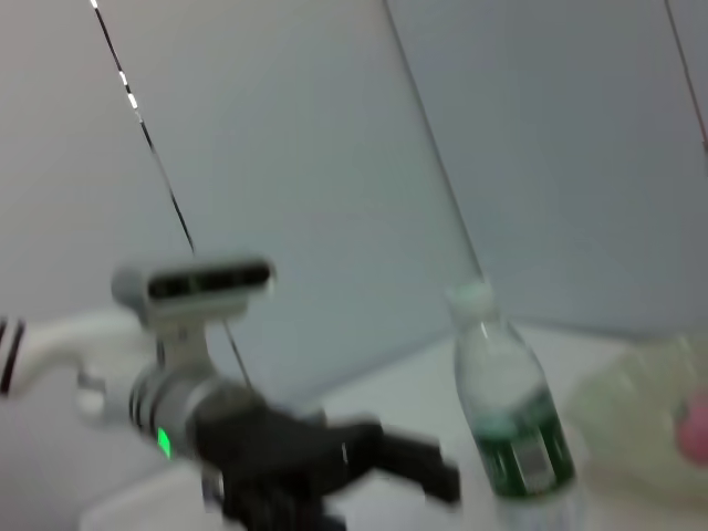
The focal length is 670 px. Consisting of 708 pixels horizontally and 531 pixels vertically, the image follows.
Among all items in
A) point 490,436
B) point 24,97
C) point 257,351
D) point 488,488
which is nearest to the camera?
point 490,436

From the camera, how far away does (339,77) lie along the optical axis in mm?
888

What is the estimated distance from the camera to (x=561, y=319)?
0.83 meters

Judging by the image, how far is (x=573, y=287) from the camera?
78.3cm

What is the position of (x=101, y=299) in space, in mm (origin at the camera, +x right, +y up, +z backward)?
(-305, -37, -790)

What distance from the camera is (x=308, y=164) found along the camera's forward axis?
88.3cm

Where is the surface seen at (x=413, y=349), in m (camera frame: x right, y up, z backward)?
(0.074, -0.116, -0.951)

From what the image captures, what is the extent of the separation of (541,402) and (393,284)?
50.6cm

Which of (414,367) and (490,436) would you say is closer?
(490,436)

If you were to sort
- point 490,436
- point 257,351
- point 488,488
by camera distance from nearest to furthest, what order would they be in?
point 490,436
point 488,488
point 257,351

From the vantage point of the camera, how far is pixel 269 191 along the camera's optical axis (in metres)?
0.87

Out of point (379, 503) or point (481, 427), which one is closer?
point (481, 427)

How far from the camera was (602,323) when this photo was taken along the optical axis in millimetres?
764

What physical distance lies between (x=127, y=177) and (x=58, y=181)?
0.07 meters

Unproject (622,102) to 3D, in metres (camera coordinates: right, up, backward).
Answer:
(0.238, 0.151, -0.618)

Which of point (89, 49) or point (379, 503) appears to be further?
point (89, 49)

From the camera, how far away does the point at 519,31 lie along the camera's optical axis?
70.4 cm

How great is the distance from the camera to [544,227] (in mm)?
787

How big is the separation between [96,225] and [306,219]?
0.844 ft

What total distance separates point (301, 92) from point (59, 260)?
0.36 m

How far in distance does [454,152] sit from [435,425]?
38.4 cm

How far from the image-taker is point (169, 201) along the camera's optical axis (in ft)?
2.72

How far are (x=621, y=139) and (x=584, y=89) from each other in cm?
6.2
